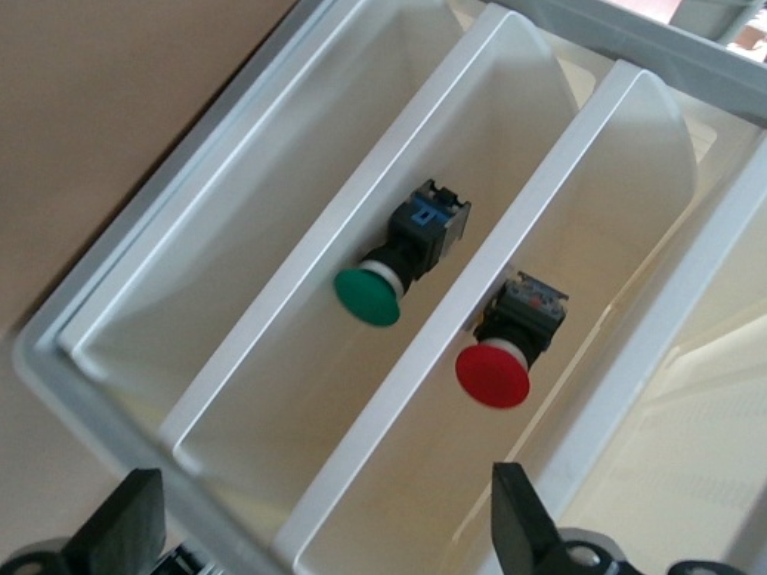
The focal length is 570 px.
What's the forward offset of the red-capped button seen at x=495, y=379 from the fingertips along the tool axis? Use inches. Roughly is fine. 5in.
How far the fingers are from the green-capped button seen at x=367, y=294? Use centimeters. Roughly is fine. 13cm.
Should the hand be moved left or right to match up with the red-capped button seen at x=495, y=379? Right.
